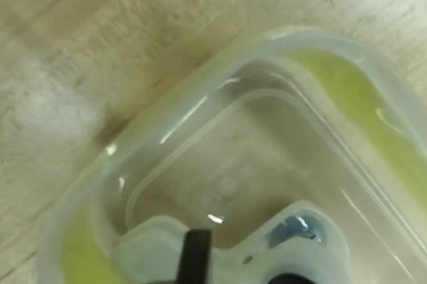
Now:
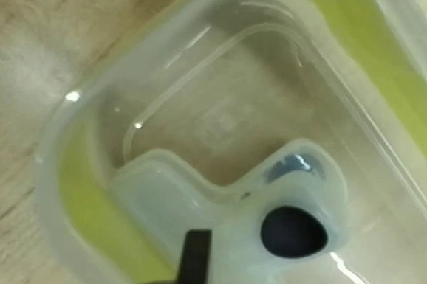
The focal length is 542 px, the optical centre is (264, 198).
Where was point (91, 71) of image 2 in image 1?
[104, 144]
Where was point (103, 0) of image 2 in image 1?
[122, 79]
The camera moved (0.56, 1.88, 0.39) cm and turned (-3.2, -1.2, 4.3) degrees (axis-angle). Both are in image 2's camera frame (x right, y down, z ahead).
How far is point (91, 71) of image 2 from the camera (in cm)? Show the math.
In image 1: (104, 144)
Lens distortion: small
Without the rotation = (104, 144) rotated by (3.2, 1.2, -4.3) degrees = (111, 125)
Disparity in y = 125 - 71 = 54 px
Pixels from centre = 125 - 198 = -73 px
Depth = (focal length * move down - pixels from centre * move ahead) / disparity = (542 * 1.88 - (-73) * 0.39) / 54 = (1018.96 - (-28.47)) / 54 = 1047.43 / 54 = 19.4 cm
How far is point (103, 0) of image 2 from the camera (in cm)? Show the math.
In image 1: (122, 79)
Lens distortion: small
Without the rotation = (122, 79) rotated by (3.2, 1.2, -4.3) degrees = (123, 58)
Disparity in y = 58 - 0 = 58 px
Pixels from centre = 58 - 198 = -140 px
Depth = (focal length * move down - pixels from centre * move ahead) / disparity = (542 * 1.88 - (-140) * 0.39) / 58 = (1018.96 - (-54.6)) / 58 = 1073.56 / 58 = 18.5 cm
